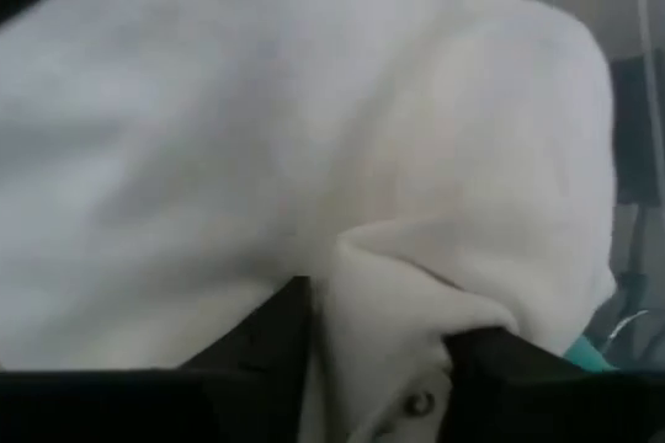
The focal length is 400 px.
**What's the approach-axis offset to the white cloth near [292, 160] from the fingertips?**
0.015 metres

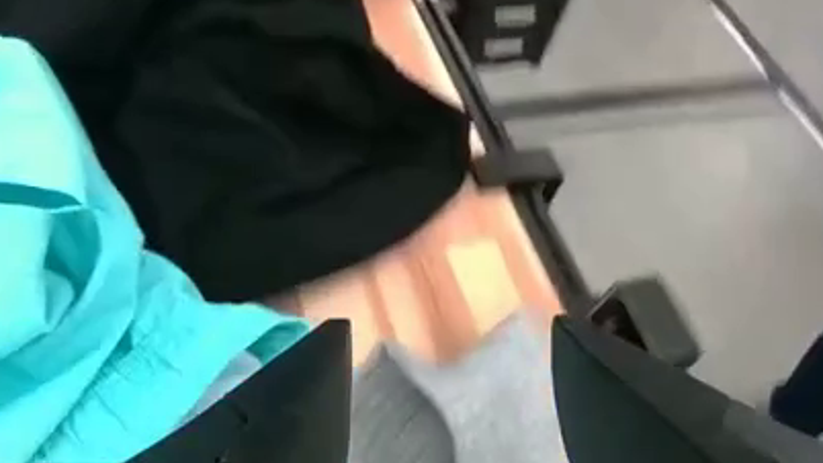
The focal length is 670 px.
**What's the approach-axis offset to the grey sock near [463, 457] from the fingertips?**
0.133 metres

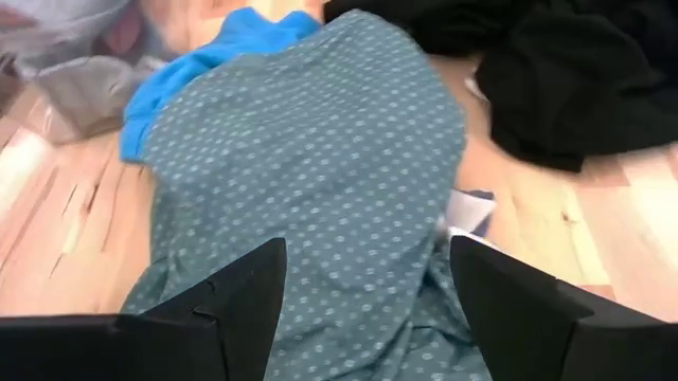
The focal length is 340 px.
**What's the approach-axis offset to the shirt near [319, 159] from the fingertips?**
0.104 metres

